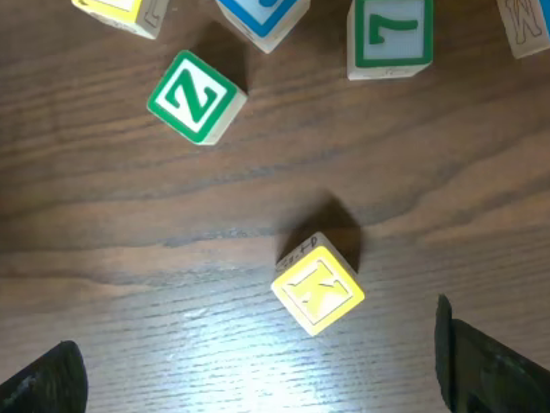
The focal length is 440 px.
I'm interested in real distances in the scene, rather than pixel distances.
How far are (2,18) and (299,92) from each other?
15.5 cm

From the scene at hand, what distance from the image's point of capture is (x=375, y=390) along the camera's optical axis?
0.743ft

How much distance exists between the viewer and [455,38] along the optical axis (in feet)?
0.664

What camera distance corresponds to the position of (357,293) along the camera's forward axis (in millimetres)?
189

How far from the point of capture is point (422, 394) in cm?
22.6

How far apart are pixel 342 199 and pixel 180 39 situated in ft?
0.360

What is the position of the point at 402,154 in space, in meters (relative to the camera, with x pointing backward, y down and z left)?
(-0.210, -0.025, -0.060)

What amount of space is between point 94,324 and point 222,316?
0.233ft

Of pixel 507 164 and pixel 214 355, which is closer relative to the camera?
pixel 507 164

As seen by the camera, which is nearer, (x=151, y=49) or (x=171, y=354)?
(x=151, y=49)

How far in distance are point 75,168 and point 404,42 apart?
0.166 meters

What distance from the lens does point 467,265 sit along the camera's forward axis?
21.6cm

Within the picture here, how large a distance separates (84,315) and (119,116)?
109mm

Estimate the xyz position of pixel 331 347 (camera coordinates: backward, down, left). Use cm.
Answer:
(-22.5, 7.2, -2.9)

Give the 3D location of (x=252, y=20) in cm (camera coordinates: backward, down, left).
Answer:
(-17.6, -7.5, 0.9)

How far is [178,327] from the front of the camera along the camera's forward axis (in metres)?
0.228

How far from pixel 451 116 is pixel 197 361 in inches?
6.94

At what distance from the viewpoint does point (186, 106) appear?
0.598 feet

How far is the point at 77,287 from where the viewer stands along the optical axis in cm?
22.8

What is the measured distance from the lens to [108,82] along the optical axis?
0.213 metres
